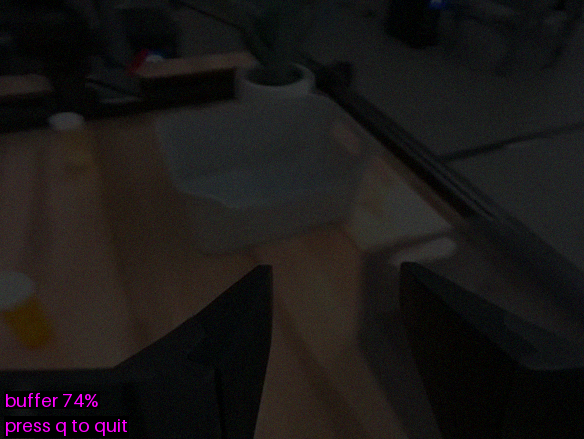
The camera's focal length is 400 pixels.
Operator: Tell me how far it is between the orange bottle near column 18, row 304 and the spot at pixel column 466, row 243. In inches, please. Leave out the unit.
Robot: 12.7
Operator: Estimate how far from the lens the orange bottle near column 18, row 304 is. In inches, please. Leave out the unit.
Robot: 10.4
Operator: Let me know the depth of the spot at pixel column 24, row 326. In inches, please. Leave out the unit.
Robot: 11.1
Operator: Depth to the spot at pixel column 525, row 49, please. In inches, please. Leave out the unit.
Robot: 116.0
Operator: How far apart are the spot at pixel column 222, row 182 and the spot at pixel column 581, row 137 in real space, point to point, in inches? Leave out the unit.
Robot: 100.8
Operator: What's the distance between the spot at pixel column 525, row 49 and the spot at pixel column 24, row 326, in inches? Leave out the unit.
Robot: 141.4
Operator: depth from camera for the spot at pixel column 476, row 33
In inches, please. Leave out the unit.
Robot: 129.5
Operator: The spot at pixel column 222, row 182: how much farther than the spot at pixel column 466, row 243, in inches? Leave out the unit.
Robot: 5.7
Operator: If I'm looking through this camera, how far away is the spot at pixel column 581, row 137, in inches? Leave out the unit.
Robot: 88.3
